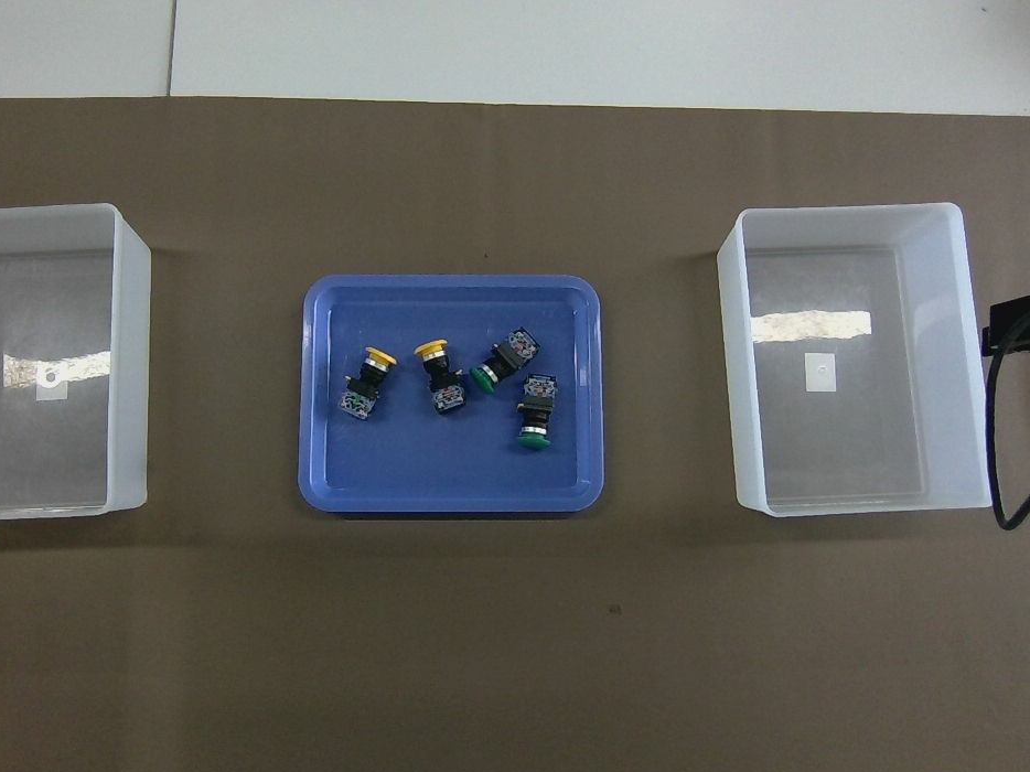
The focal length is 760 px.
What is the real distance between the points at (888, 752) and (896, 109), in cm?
75.6
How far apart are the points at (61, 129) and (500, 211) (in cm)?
54.8
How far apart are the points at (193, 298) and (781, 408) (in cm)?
70.3
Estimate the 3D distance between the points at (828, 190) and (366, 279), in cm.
57.1
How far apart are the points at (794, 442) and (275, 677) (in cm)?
64.5
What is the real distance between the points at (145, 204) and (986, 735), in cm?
113.6
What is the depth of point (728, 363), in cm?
87.7
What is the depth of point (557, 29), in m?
0.95
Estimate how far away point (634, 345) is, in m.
0.89
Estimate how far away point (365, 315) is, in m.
0.89
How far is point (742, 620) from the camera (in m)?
0.85
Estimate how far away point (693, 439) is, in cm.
88.0
